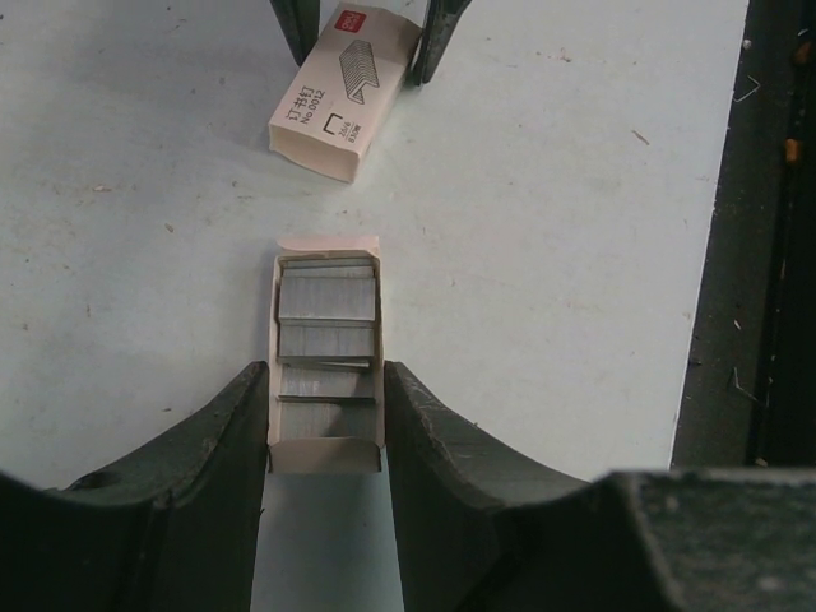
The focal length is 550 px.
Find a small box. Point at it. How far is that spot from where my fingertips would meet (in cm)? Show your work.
Where the fingertips would meet: pixel (326, 373), depth ≈ 14.9 cm
Small box: pixel (338, 101), depth ≈ 16.7 cm
Ahead = object depth - fingertip depth = 16.7 - 14.9 = 1.8 cm
Right of the fingertips ≈ 0.4 cm
Down from the fingertips ≈ -8.1 cm
Total distance = sqrt(ahead^2 + right^2 + down^2) = sqrt(1.8^2 + 0.4^2 + (-8.1)^2) = 8.3 cm
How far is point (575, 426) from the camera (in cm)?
14.9
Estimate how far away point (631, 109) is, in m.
0.182
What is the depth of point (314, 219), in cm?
17.4
